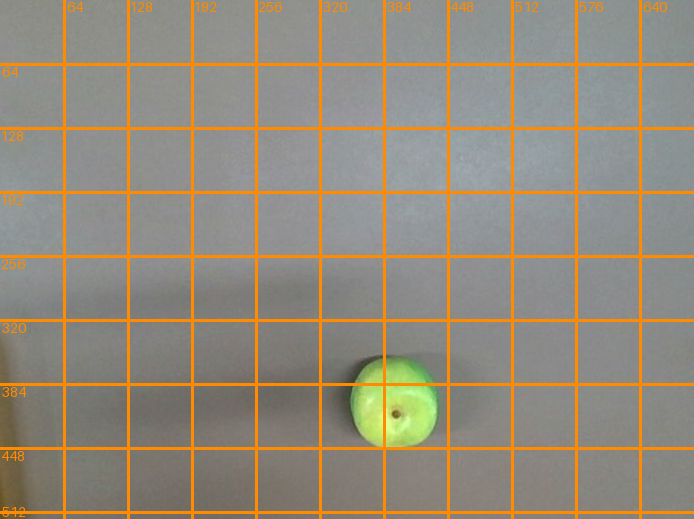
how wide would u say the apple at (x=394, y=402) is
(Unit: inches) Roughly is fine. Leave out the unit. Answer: 3
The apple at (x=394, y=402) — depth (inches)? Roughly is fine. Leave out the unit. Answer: 19
